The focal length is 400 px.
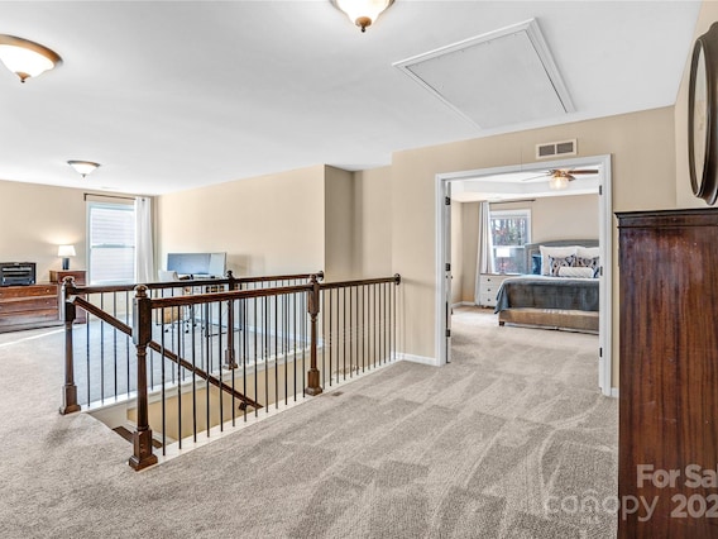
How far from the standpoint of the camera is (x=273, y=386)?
4744 mm

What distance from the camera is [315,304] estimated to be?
328cm

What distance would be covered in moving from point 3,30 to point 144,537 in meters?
2.56

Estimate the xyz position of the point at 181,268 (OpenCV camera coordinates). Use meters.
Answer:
(-3.15, -0.01, 7.09)

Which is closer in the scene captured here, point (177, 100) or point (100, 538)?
point (100, 538)

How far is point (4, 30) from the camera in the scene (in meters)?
2.08

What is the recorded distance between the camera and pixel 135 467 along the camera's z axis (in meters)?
2.16

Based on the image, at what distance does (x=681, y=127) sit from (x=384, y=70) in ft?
6.61

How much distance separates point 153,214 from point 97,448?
6413 millimetres

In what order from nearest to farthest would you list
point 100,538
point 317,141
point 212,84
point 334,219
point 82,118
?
point 100,538, point 212,84, point 82,118, point 317,141, point 334,219

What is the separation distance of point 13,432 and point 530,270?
319 inches

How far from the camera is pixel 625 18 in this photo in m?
1.94

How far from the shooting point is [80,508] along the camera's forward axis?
6.04ft

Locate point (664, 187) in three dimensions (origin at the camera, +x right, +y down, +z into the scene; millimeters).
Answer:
(2309, -616, 2988)

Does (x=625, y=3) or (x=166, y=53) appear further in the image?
(x=166, y=53)

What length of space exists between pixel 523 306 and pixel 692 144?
4379mm

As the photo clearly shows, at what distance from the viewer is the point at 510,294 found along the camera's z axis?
637 cm

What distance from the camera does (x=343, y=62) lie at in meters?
2.40

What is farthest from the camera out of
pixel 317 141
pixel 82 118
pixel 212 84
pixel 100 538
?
pixel 317 141

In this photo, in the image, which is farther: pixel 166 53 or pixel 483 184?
pixel 483 184

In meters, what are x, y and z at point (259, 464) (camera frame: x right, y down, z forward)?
(-0.54, 1.07, 2.18)

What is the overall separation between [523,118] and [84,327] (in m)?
7.03

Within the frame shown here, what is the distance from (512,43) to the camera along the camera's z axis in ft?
7.06
